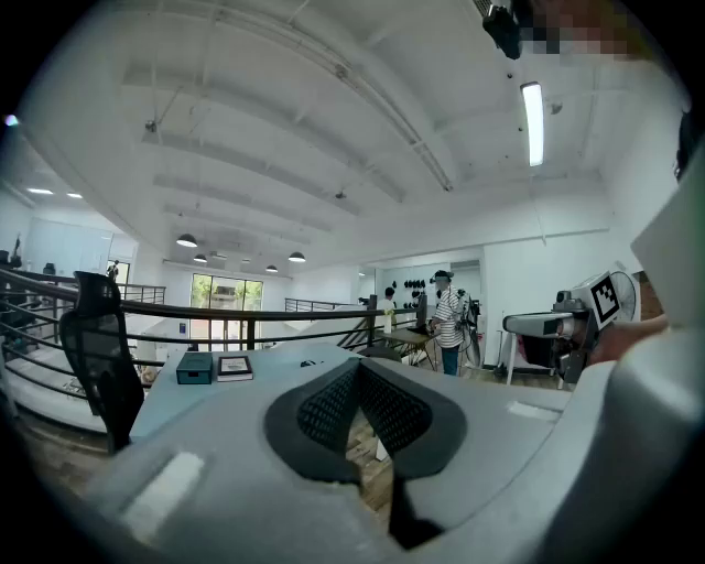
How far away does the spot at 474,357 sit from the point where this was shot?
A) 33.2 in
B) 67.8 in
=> B
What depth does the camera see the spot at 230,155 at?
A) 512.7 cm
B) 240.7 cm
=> B
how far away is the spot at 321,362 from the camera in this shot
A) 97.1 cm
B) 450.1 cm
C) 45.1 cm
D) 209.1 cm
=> A
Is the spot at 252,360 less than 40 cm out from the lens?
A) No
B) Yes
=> A
